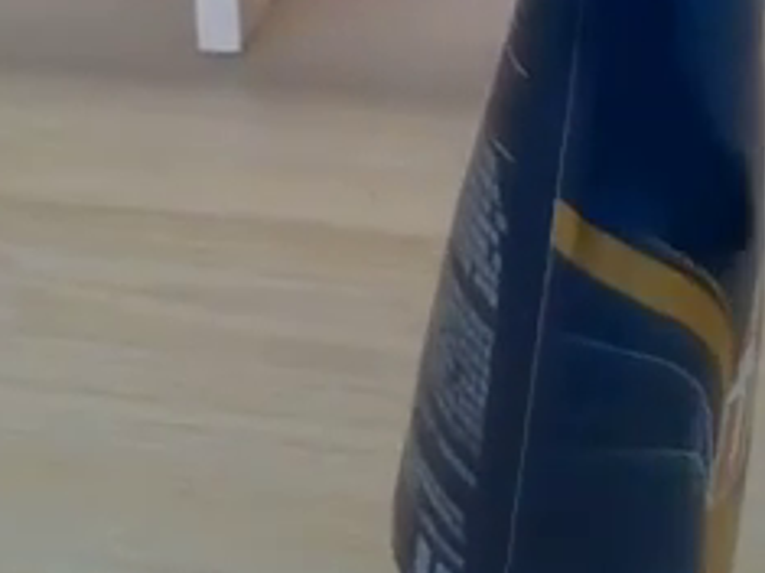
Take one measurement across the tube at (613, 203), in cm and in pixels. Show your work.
Real size ≈ 3.4 cm
Edges: (465, 184), (762, 223)
Apparent size = √((762 − 465)² + (223 − 184)²) = 300 px
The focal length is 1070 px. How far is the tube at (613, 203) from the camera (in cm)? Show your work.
Depth = focal length × real size / apparent size = 1070 × 3.4 / 300 = 12.1 cm
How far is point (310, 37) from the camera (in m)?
0.45
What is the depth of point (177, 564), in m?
0.22
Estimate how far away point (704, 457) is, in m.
0.14
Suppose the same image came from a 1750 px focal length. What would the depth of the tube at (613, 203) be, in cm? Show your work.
Depth = focal length × real size / apparent size = 1750 × 3.4 / 300 = 19.8 cm
